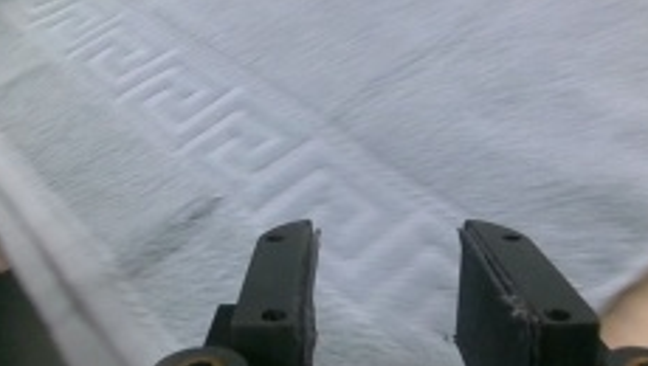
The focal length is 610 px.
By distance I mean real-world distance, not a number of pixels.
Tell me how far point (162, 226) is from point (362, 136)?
0.243 feet

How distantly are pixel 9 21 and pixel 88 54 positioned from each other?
6.3 centimetres

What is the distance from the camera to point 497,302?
0.262 feet

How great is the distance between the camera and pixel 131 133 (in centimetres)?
23.6

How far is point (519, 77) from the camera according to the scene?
8.72 inches

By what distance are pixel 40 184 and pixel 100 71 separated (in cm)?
6.9

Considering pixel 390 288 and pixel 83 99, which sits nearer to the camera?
pixel 390 288

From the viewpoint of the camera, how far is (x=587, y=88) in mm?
212

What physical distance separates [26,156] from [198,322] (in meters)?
0.107

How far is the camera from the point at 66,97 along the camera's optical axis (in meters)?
0.260

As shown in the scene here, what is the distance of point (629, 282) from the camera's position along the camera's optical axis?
0.539 ft

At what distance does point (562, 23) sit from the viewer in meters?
0.238

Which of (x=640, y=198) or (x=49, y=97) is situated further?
(x=49, y=97)

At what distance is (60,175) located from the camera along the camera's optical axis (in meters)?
0.223

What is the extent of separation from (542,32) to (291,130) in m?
0.103

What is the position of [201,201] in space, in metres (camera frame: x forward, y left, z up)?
(0.206, 0.041, -0.006)

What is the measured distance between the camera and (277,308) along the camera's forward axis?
76mm

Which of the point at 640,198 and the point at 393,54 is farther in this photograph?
the point at 393,54

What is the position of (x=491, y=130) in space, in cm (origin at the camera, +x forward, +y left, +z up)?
(20.4, -5.6, 1.7)

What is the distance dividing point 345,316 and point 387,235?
0.031 m

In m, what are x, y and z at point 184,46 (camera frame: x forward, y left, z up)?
(0.274, 0.061, 0.059)
